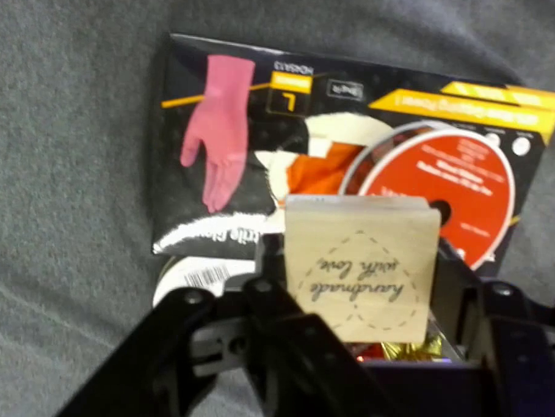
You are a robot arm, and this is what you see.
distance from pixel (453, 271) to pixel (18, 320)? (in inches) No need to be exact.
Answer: 13 in.
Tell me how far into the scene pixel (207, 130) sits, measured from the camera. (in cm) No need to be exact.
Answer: 25 cm.
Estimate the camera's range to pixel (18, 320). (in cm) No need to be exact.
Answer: 34 cm.
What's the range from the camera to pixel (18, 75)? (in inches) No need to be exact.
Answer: 11 in.
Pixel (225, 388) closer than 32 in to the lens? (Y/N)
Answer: Y.
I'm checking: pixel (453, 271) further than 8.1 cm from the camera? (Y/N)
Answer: Y.
